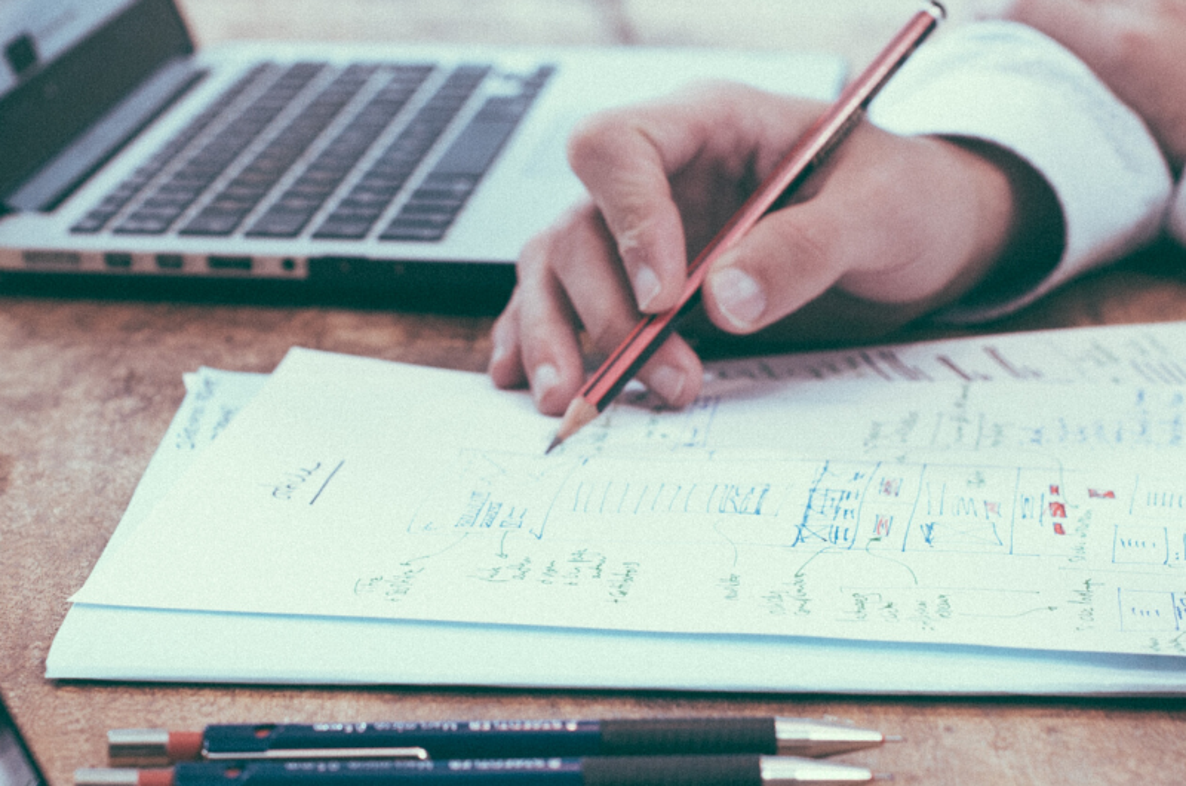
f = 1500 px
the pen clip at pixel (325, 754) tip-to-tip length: 4.1 cm
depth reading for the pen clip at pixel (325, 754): 28.1 cm
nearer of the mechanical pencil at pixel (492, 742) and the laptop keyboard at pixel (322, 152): The mechanical pencil
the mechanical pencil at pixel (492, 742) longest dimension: 14.6 cm
